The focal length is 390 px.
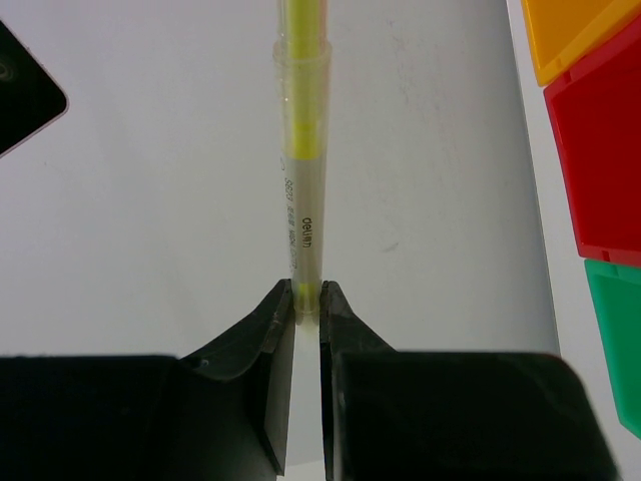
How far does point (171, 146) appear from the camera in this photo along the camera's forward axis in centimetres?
56.7

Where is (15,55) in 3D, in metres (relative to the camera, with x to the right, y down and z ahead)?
(-0.107, -0.066, 0.135)

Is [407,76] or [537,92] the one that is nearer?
[537,92]

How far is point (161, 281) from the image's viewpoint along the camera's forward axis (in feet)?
2.04

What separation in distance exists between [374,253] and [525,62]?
1.062 feet

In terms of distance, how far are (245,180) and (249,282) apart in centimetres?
15.7

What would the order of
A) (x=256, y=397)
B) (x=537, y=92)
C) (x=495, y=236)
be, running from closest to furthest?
(x=256, y=397) < (x=537, y=92) < (x=495, y=236)

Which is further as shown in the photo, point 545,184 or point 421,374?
point 545,184

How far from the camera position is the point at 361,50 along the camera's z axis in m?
0.54

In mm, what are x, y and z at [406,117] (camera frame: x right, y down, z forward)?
(120, -184, 563)

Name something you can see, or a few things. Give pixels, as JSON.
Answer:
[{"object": "yellow core", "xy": [303, 191]}]

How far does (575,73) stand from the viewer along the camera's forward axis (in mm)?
227

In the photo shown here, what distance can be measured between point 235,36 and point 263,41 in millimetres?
40

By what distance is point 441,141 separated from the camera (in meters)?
0.57

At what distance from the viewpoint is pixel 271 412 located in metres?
0.08

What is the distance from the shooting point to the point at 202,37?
1.749 ft

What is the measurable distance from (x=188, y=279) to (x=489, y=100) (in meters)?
0.52

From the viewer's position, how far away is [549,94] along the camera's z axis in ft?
0.84
